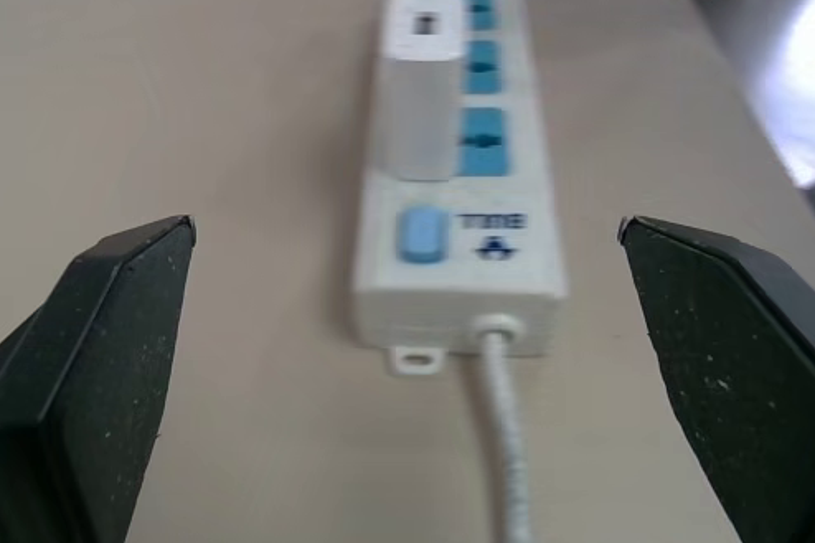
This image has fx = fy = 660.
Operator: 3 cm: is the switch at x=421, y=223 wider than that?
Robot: no
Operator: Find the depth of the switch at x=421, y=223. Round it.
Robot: roughly 18 cm
